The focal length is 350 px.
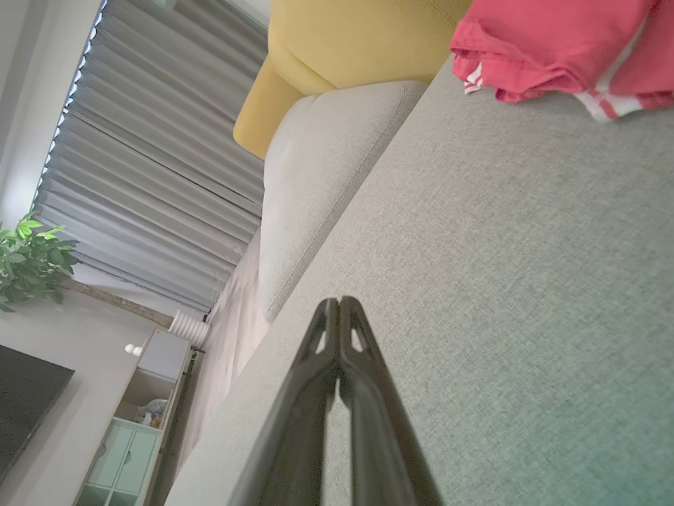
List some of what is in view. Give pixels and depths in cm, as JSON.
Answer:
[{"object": "garment", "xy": [559, 46], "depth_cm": 16.0}, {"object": "plant", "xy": [25, 260], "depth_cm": 266.0}]

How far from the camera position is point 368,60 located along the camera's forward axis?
823 mm

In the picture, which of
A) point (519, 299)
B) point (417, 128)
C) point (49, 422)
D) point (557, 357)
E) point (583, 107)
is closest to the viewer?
point (557, 357)

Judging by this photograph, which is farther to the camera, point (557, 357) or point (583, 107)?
point (583, 107)

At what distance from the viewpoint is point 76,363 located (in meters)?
2.613

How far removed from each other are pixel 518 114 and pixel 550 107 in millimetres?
22

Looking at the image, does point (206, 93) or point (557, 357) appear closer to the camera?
point (557, 357)

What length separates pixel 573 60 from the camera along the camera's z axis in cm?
14.7

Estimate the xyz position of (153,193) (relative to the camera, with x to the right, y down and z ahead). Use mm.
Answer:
(-1856, -598, 3520)

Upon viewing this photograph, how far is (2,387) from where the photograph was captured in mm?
2074

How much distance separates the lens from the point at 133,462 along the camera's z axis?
1.909m

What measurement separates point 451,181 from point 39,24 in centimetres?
391.8

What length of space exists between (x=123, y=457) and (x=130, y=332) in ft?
5.062

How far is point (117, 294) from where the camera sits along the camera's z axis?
11.182 ft

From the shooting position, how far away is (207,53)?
3.186 m

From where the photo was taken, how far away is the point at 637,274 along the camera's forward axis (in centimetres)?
12.2

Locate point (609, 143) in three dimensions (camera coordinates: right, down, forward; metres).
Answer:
(0.122, -0.049, 0.155)

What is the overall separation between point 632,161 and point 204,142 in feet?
12.237
